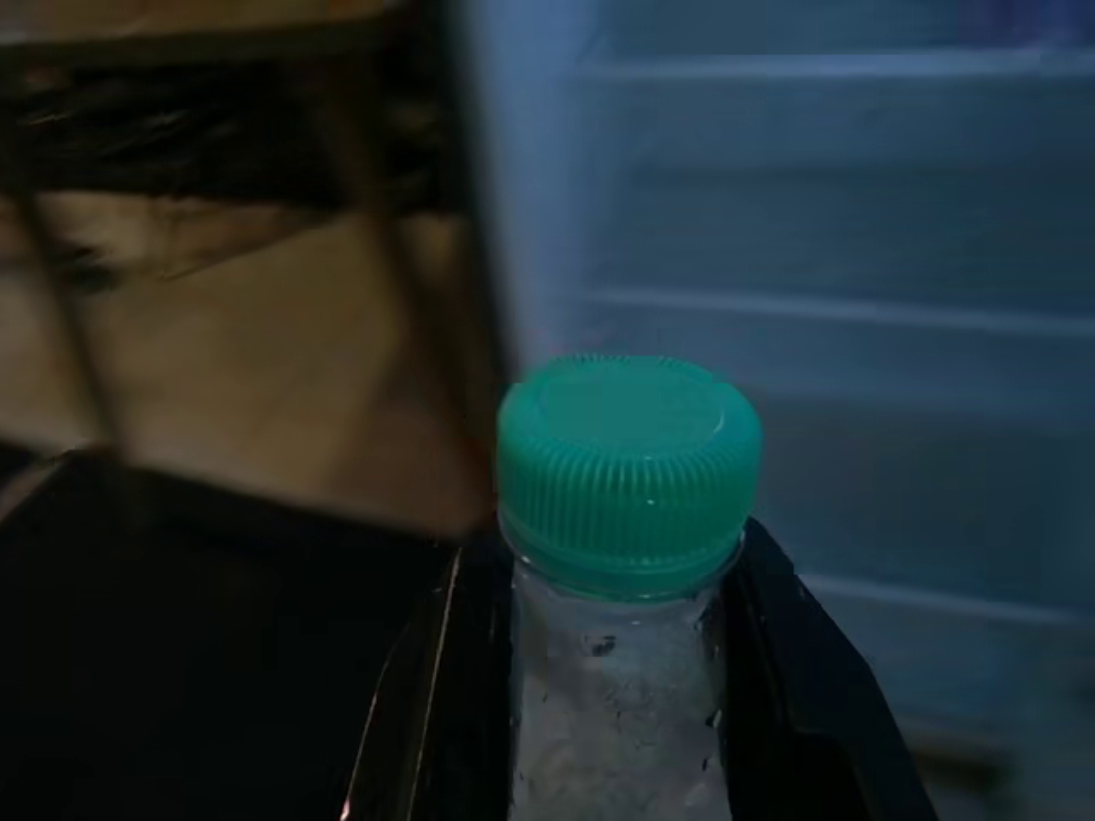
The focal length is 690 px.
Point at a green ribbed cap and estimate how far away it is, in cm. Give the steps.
Position in the image: (628, 454)
Opposite edges: (498, 477), (757, 477)
Size in the image = 757 - 498 = 259 px
Physical size ≈ 2.8 cm
Distance from the camera = focal length * physical size / size in the image = 690 * 2.8 / 259 = 7.5 cm
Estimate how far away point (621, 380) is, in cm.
8.1
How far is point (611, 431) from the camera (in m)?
0.07
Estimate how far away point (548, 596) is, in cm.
7.6
